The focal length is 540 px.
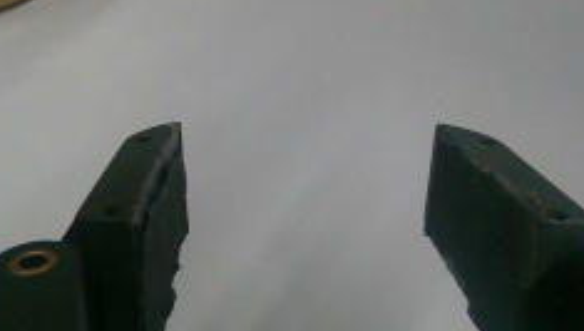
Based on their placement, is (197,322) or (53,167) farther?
(53,167)

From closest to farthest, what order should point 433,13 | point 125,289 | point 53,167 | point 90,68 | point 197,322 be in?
point 125,289 < point 197,322 < point 53,167 < point 90,68 < point 433,13

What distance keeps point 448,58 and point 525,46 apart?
35 millimetres

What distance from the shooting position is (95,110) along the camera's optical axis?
7.93 inches

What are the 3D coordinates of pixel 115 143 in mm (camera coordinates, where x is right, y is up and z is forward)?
(-65, 8, 195)

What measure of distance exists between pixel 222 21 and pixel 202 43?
0.01 m

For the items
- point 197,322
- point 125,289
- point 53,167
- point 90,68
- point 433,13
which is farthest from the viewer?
point 433,13

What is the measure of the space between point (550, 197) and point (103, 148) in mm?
157

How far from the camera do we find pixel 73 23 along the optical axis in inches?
8.75

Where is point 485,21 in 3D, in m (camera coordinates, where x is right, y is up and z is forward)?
(0.085, 0.063, 0.238)

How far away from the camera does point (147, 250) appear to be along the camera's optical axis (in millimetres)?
76

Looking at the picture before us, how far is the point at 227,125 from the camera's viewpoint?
0.663 ft

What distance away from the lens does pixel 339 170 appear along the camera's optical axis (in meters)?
0.20

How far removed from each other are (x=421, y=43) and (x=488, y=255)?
16.0 cm

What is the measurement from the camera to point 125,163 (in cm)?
8.7

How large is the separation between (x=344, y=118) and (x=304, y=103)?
1.6 cm

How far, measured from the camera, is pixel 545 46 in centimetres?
23.3

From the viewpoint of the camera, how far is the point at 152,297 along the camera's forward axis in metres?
0.08

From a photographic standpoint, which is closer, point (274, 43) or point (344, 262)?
point (344, 262)

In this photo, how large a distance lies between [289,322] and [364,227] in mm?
41

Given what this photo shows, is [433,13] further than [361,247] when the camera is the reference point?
Yes

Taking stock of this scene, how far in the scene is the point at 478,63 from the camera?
22.6 centimetres

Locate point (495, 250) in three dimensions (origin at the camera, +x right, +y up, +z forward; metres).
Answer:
(0.030, -0.012, 0.082)
